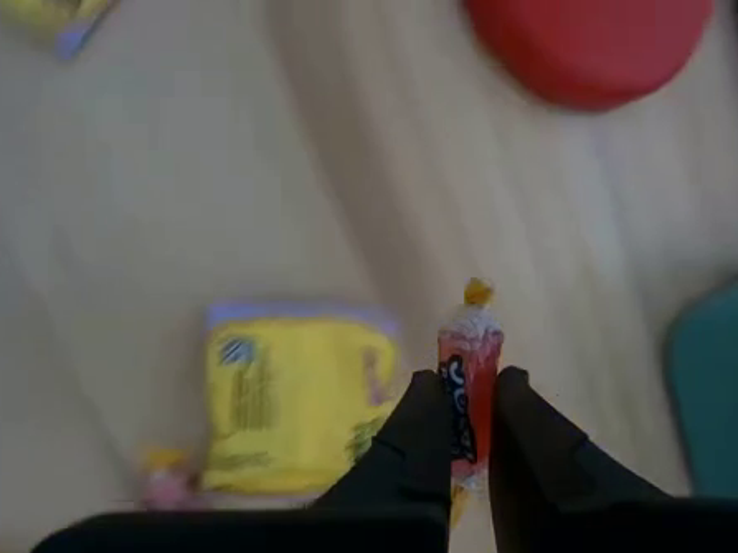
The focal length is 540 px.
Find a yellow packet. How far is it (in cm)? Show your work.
Location: (301, 357)
Opposite edges: (297, 492), (304, 306)
Span in the image = √((304 - 297)² + (492 - 306)²) = 186 px
True span ≈ 7.4 cm
Distance from the camera = focal length × true span / span in the image = 540 × 7.4 / 186 = 21.5 cm
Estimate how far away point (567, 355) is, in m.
0.274
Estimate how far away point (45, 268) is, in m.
0.183
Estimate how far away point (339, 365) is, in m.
0.215
